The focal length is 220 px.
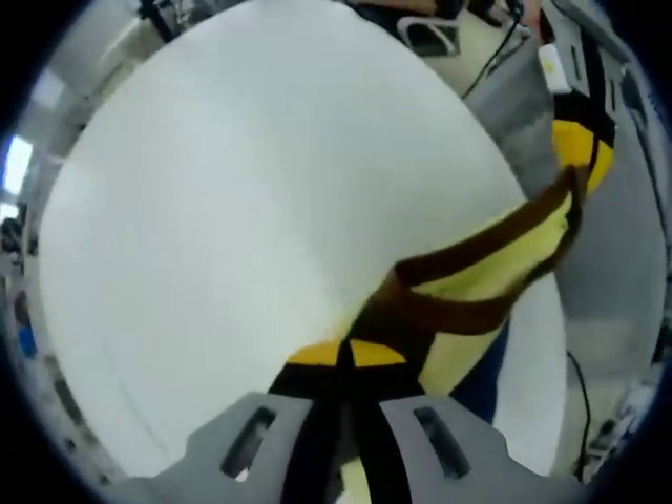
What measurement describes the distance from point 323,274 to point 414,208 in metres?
0.087

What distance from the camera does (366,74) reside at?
183 millimetres

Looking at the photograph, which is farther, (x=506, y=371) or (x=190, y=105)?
(x=190, y=105)

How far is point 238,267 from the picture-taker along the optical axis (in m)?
0.164

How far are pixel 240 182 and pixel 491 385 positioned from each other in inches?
11.80

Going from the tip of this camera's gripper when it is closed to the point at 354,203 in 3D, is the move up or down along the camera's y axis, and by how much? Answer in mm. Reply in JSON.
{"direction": "up", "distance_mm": 84}

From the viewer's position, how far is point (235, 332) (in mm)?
159

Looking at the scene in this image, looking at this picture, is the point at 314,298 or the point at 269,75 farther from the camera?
the point at 269,75

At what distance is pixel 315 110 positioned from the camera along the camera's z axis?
0.583 ft

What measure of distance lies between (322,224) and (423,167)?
0.098 metres

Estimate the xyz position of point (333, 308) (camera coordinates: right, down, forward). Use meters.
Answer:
(-0.008, 0.046, 0.161)

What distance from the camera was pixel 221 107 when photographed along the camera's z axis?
179 millimetres

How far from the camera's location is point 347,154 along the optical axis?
173 mm

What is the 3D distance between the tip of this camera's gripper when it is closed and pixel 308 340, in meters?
0.048

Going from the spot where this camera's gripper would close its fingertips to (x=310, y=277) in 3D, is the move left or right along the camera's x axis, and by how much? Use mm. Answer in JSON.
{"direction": "left", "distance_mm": 22}

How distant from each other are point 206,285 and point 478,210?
0.244m

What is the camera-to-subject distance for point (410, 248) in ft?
0.545

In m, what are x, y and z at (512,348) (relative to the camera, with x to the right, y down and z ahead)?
(0.168, 0.101, 0.157)

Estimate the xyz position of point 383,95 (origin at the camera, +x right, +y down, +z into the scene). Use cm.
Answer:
(3.9, -14.9, 18.0)

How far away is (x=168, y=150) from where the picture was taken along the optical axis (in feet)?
0.574

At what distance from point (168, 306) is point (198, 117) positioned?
202 mm

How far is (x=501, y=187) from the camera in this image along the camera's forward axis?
172 mm

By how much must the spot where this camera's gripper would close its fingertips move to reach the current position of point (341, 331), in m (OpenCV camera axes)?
(0.001, 0.013, 0.035)

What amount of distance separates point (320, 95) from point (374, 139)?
73 mm
